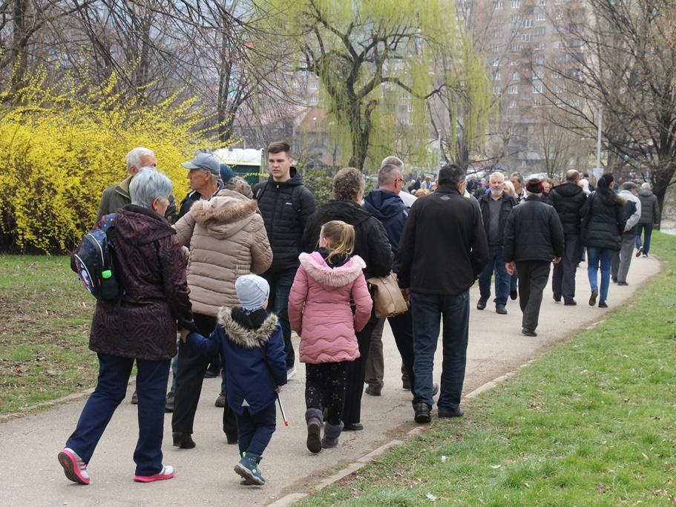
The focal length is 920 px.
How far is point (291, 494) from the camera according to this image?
5486 millimetres

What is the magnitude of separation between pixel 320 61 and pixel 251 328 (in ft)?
80.0

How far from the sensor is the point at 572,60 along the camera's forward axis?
46358 mm

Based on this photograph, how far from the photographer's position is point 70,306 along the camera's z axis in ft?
40.1

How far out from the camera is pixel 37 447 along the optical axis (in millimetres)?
6354

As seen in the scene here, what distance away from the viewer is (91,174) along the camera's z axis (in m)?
17.3

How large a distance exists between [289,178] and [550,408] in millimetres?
2970

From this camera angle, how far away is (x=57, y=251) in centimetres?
1823

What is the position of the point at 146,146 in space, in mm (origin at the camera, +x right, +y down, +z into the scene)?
(-3685, -2057, 17807)

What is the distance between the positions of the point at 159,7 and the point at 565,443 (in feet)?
24.7

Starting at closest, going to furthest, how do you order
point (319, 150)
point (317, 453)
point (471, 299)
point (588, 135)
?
point (317, 453)
point (471, 299)
point (319, 150)
point (588, 135)

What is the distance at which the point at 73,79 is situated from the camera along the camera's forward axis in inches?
784

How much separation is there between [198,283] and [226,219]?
499mm

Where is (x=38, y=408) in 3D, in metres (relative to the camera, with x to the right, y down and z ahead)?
(-2.41, 1.25, 7.45)

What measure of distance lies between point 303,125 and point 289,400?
957 inches

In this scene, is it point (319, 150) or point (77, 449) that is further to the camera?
point (319, 150)

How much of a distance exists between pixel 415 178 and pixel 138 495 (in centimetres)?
3595

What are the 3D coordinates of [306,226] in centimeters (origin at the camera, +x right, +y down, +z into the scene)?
(-25, -21, 729)

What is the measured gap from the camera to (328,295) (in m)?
6.44

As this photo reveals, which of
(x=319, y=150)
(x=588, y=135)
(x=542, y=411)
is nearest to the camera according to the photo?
(x=542, y=411)

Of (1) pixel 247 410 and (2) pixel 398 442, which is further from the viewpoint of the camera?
(2) pixel 398 442

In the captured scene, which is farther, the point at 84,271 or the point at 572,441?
the point at 572,441

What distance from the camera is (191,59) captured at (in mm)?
13765
